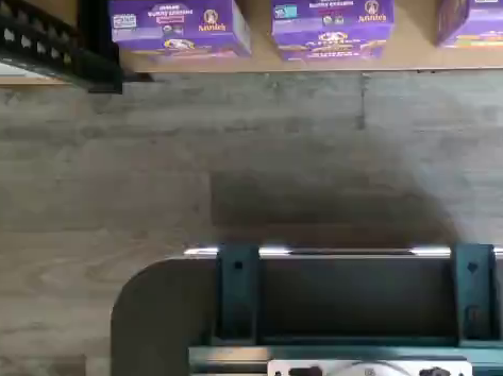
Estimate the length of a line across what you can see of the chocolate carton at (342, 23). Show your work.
True span ~ 13.6 cm
Edge pixels: (272, 26), (392, 22)
Span in the image = sqrt((392 - 272)**2 + (26 - 22)**2) = 120 px
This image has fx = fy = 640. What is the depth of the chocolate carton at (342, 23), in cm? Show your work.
Distance = focal length * true span / span in the image = 640 * 13.6 / 120 = 72.5 cm
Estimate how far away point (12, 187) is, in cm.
101.9
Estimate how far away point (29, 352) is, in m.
1.02
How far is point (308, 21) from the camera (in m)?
0.72
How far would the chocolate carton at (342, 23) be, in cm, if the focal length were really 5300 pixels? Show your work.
Distance = focal length * true span / span in the image = 5300 * 13.6 / 120 = 600.7 cm
